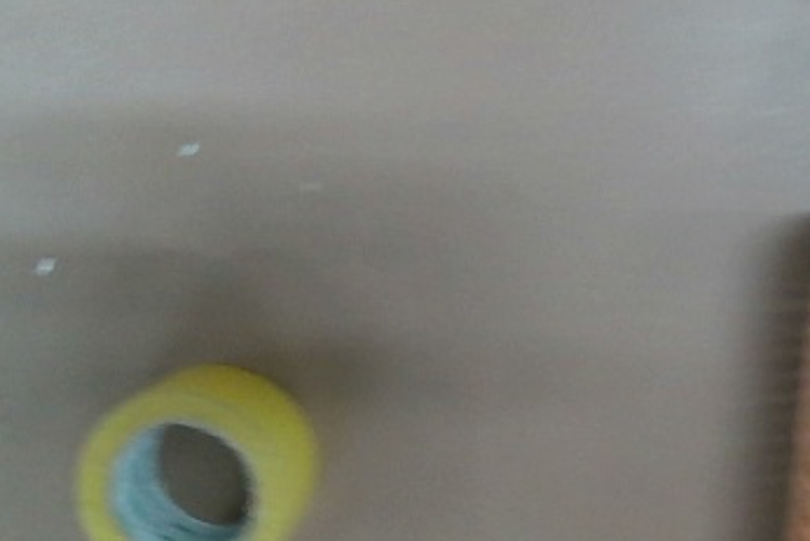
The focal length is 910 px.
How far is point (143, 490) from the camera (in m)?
0.472
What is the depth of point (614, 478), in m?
0.484
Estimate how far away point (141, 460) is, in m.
0.466
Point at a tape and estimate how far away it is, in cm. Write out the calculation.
Location: (134, 525)
Edge pixels: (78, 478), (314, 478)
Apparent size = 314 - 78 = 236 px
True size ≈ 11.2 cm
Depth = focal length * true size / apparent size = 910 * 11.2 / 236 = 43.2 cm
